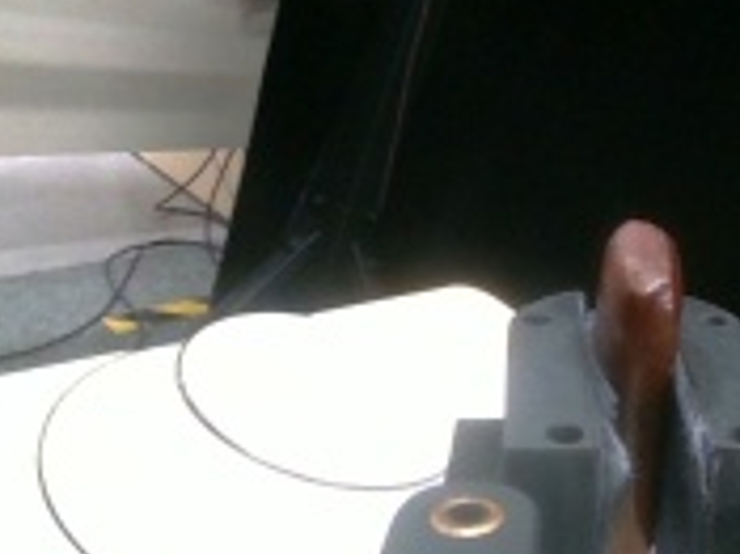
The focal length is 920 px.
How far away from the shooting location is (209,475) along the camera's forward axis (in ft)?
1.09

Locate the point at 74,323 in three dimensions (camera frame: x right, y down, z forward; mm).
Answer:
(-538, 89, 1818)

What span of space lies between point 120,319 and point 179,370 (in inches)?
62.15

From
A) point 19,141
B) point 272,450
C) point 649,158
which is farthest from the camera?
point 19,141

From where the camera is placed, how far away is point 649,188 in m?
1.31

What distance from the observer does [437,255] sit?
159.6cm

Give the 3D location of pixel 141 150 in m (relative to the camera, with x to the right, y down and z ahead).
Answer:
(-0.440, -0.249, 1.926)

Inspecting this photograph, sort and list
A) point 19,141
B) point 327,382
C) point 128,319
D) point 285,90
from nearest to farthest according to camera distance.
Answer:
1. point 327,382
2. point 285,90
3. point 19,141
4. point 128,319

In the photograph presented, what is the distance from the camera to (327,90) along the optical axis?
1.51 meters

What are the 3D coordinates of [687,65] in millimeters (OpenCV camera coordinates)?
(452, -304, 1269)

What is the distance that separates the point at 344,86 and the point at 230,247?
329mm

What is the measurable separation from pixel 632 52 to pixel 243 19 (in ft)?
2.93

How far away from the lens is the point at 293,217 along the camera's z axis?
1616 millimetres

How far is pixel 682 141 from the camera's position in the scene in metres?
1.28

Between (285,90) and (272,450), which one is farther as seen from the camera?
(285,90)

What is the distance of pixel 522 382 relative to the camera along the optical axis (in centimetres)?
8.6

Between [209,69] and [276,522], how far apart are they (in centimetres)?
171.0

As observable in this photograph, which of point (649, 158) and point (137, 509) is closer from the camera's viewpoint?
point (137, 509)

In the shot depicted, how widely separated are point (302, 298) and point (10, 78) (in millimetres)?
591

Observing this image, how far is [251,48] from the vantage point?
6.540ft

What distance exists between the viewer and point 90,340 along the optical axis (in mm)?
1791

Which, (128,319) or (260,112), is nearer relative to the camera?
(260,112)

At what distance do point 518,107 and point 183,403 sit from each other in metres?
1.20
